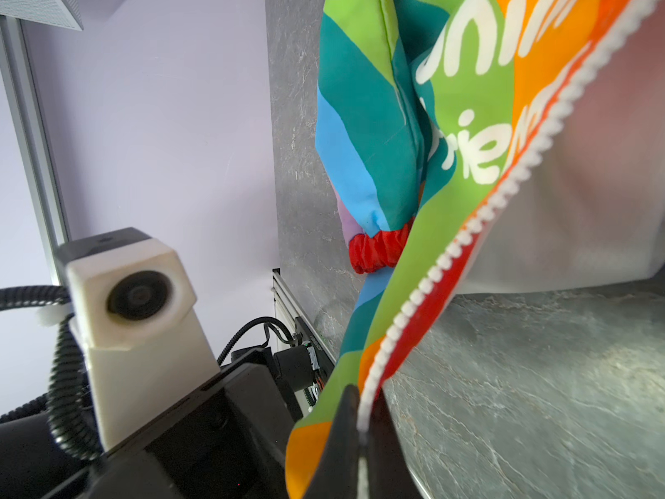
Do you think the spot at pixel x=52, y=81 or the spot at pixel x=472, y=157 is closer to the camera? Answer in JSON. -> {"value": "spot at pixel x=472, y=157"}
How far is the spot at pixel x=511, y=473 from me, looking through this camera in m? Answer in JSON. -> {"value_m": 0.157}
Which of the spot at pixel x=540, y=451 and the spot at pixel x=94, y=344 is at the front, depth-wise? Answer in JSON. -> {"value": "spot at pixel x=94, y=344"}
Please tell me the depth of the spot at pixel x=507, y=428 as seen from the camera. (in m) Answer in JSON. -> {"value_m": 0.156}
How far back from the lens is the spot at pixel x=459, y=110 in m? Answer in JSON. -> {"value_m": 0.113}
